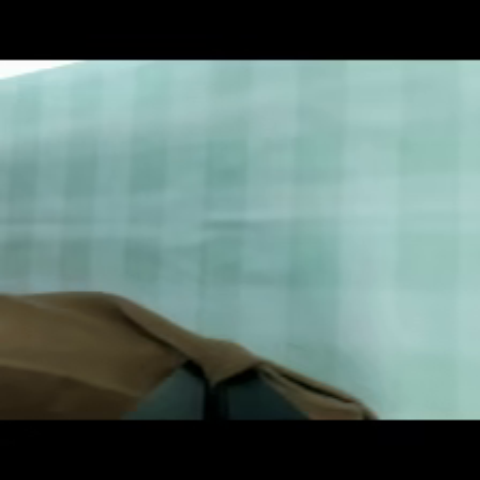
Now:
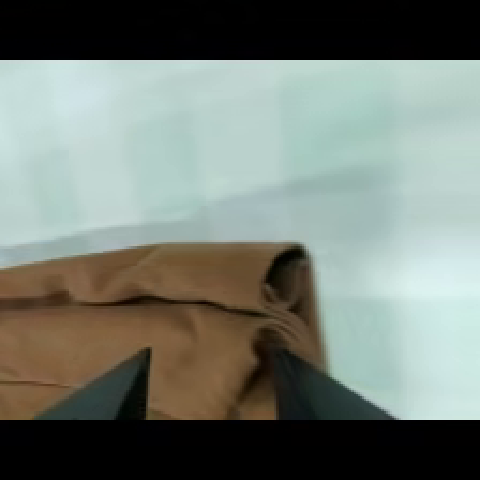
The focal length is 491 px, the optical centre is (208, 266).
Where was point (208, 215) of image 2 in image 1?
[339, 280]
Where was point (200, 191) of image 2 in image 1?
[337, 265]
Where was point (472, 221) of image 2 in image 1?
out of view
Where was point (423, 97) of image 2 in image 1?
out of view
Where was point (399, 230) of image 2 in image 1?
[462, 304]
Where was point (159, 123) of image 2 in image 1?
[322, 221]
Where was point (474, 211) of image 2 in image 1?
out of view
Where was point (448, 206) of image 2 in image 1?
out of view
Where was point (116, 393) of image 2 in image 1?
on the gripper
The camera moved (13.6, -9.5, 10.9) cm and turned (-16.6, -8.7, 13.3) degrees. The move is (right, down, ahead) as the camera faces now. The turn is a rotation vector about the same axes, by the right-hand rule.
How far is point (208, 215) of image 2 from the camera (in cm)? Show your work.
Match in image 1: (339, 280)
Lens distortion: small
Without the rotation = (339, 280) rotated by (16.6, 8.7, -13.3) degrees = (413, 89)
Shift in x = 413 - 208 = 205 px
Pixels from centre = 413 - 208 = 205 px
Depth = (focal length * move right - pixels from centre * move ahead) / shift = (491 * 13.6 - 205 * 10.9) / 205 = (6677.6 - 2234.5) / 205 = 4443.1 / 205 = 21.7 cm
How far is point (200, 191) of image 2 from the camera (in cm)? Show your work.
Match in image 1: (337, 265)
Lens distortion: small
Without the rotation = (337, 265) rotated by (16.6, 8.7, -13.3) degrees = (408, 72)
Shift in x = 408 - 200 = 208 px
Pixels from centre = 408 - 208 = 200 px
Depth = (focal length * move right - pixels from centre * move ahead) / shift = (491 * 13.6 - 200 * 10.9) / 208 = (6677.6 - 2180) / 208 = 4497.6 / 208 = 21.6 cm
